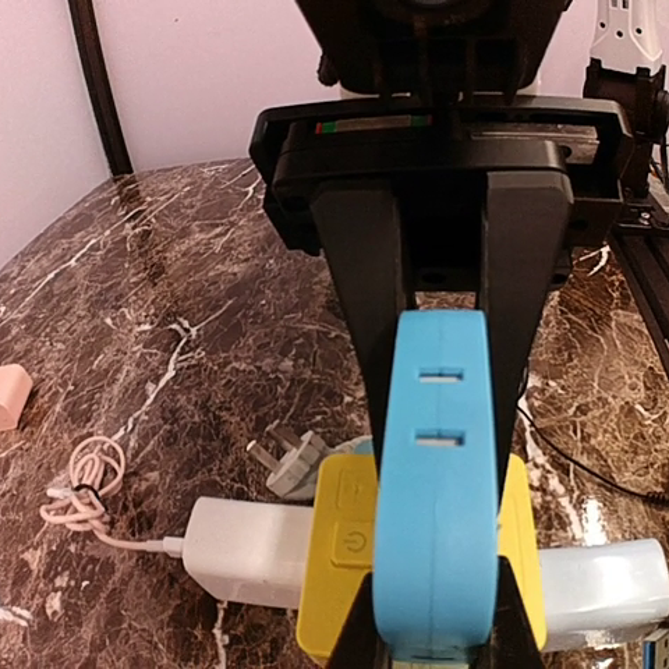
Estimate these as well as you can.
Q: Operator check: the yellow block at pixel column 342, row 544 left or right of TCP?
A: The answer is left.
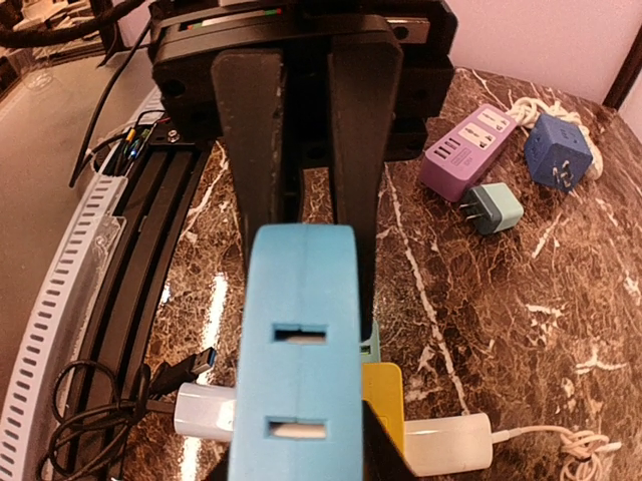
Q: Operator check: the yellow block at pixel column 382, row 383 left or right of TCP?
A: The answer is right.
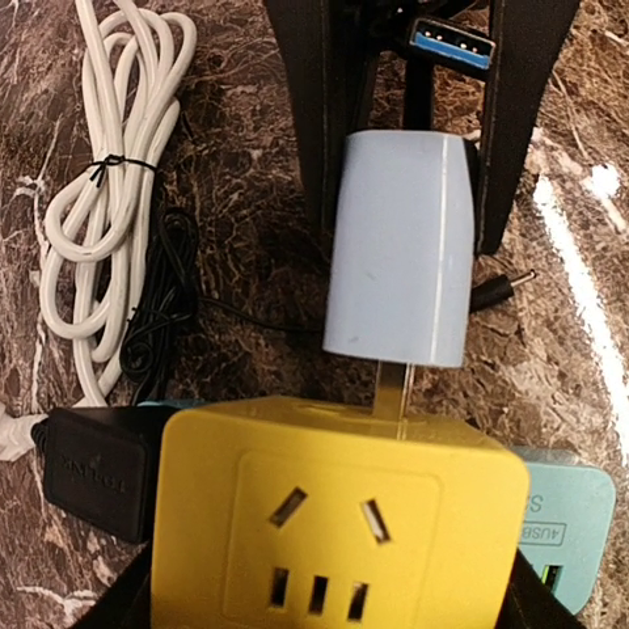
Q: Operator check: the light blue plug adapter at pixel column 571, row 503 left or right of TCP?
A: The answer is right.
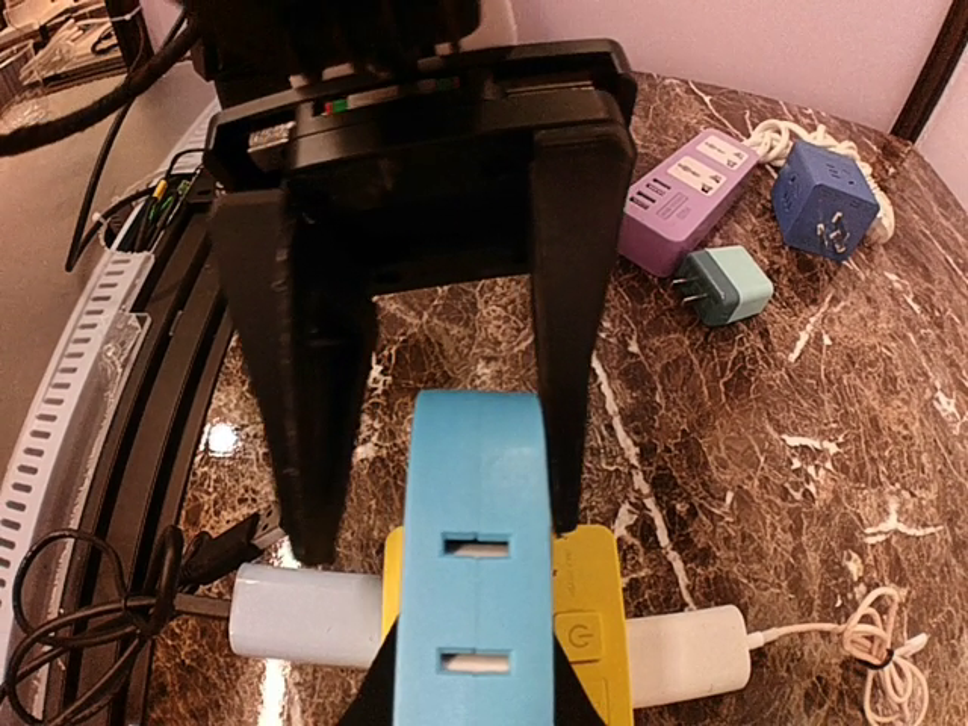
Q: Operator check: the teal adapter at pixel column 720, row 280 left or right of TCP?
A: The answer is right.
